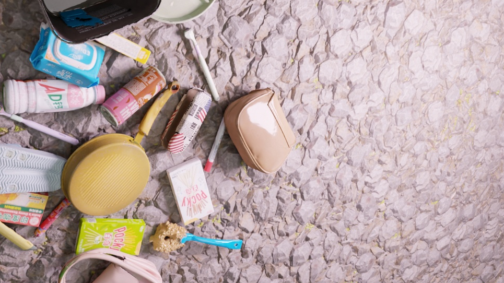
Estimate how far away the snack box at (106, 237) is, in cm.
113.2
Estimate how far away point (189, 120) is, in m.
1.06
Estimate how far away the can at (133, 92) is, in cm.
101.9
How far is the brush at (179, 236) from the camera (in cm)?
121.7
